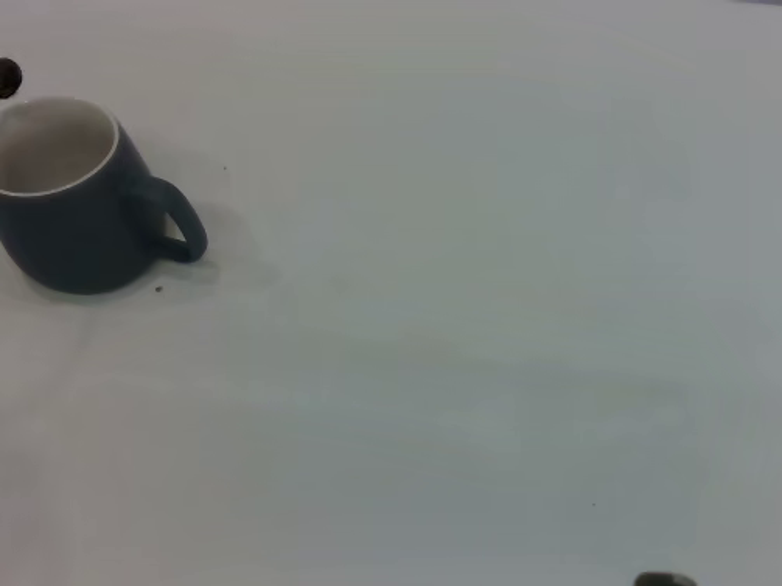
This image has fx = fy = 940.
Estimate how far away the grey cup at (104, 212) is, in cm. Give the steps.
Physical size ≈ 10.3 cm
Edges: (104, 111), (104, 293)
Size in the image = 293 - 111 = 182 px
Distance from the camera = focal length * physical size / size in the image = 940 * 10.3 / 182 = 53.2 cm
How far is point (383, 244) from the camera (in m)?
0.578
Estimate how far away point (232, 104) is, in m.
0.637
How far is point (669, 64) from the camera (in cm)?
66.0
